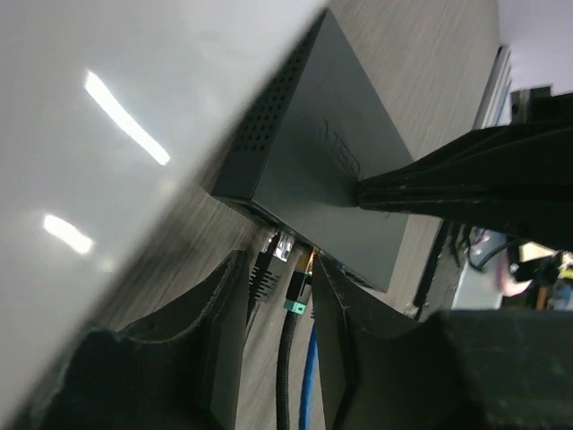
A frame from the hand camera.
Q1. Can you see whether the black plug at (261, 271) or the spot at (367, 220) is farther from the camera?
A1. Probably the spot at (367, 220).

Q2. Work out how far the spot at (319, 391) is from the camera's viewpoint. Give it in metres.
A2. The spot at (319, 391) sits about 0.246 m away.

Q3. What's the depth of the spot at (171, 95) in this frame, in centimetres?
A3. About 13.3 cm from the camera.

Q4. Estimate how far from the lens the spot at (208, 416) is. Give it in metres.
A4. 0.076 m from the camera.

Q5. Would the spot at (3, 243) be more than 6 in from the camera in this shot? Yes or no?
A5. No

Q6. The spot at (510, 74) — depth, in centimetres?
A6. Roughly 64.9 cm.

